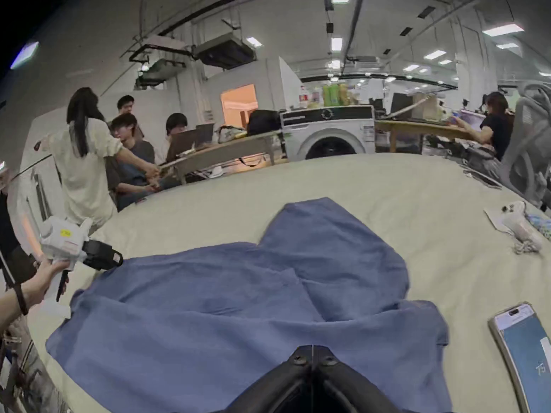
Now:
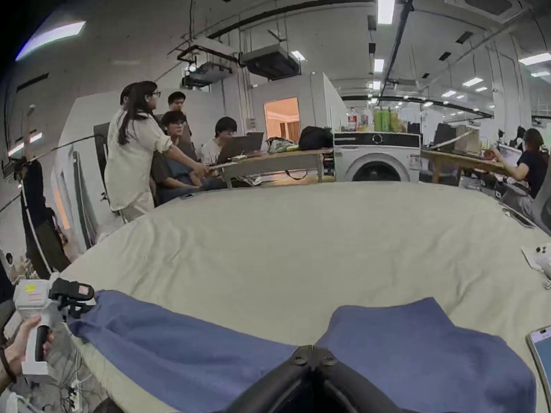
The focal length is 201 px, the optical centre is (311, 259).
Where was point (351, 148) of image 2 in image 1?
[301, 127]
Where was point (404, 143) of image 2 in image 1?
[356, 115]
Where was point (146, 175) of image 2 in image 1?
[102, 184]
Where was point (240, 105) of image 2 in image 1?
[196, 99]
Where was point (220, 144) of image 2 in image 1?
[170, 141]
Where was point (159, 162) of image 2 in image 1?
[111, 168]
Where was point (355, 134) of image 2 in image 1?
[303, 112]
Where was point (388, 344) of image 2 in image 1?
[277, 344]
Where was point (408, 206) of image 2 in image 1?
[352, 177]
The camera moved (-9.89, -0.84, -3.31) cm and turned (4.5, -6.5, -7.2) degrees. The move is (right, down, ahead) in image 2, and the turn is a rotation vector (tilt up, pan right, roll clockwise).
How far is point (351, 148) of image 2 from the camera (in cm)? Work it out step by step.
In image 1: (301, 127)
Lens distortion: too large to triangulate
Estimated depth ≈ 117.6 cm
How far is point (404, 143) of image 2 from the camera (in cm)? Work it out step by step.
In image 1: (356, 115)
Lens distortion: too large to triangulate
Estimated depth ≈ 106.6 cm
